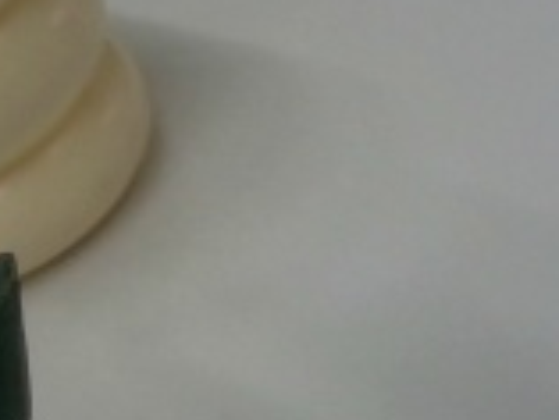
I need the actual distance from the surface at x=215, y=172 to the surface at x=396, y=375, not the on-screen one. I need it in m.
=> ~0.087 m
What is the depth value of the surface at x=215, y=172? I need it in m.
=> ~0.223 m
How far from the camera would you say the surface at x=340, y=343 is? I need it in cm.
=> ~17.3 cm
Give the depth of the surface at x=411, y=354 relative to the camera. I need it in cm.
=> ~16.6 cm
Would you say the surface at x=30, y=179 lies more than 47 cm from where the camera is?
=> nope
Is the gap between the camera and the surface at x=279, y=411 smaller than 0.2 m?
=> yep
